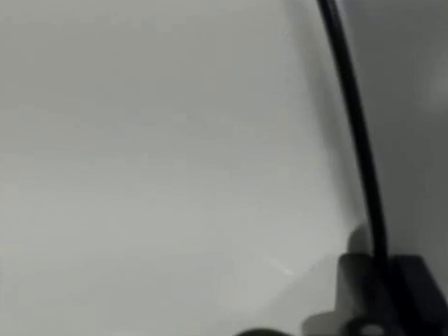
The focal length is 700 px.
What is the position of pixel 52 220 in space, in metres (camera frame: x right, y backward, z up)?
(-0.046, -0.191, -0.014)

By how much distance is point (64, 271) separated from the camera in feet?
0.635

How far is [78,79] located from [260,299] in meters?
0.074

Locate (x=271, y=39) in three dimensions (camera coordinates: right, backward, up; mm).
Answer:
(12, -171, 31)

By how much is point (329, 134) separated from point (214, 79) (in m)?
0.032

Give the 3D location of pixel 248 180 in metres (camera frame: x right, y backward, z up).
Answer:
(0.006, -0.179, -0.003)

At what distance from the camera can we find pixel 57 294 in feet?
0.640

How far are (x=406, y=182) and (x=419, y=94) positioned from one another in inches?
0.86

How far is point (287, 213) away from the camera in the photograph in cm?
17.8

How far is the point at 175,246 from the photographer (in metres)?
0.186

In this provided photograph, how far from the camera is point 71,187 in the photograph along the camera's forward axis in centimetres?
18.8

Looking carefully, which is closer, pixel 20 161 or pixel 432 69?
pixel 432 69

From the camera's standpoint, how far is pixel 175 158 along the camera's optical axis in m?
0.181

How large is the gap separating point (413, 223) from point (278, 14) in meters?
0.061

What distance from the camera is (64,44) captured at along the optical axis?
0.594 ft

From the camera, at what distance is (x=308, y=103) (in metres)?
0.172

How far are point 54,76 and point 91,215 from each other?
0.037 meters

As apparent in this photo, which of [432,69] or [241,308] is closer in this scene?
[432,69]

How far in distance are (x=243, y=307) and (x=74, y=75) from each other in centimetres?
7.4

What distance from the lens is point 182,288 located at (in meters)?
0.188

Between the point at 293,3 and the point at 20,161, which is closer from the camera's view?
the point at 293,3
